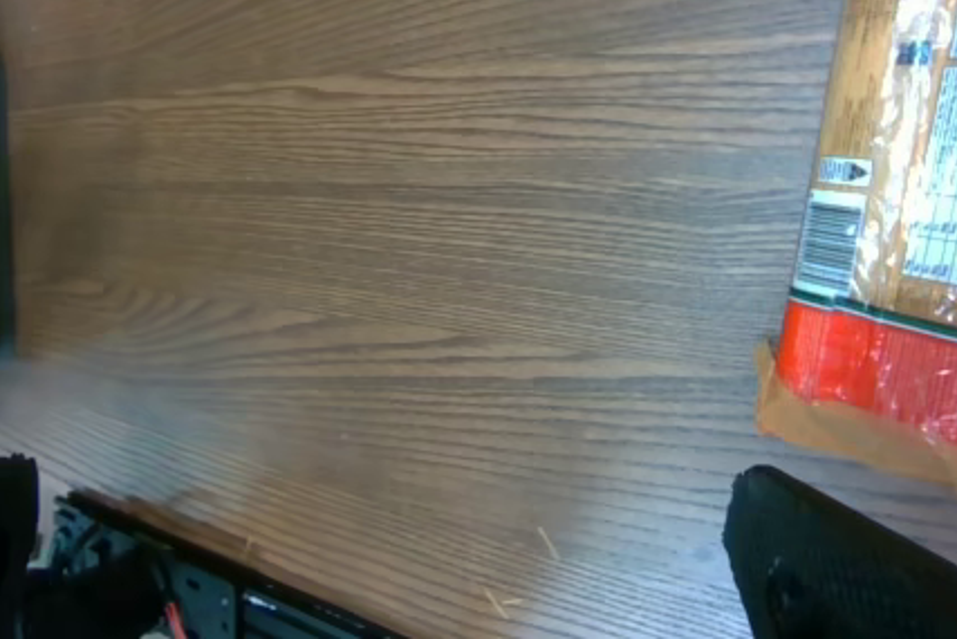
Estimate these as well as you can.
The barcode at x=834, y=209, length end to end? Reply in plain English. The length of the barcode at x=834, y=209 is about 43 millimeters.
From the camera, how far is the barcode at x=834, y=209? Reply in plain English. The barcode at x=834, y=209 sits 302 millimeters from the camera.
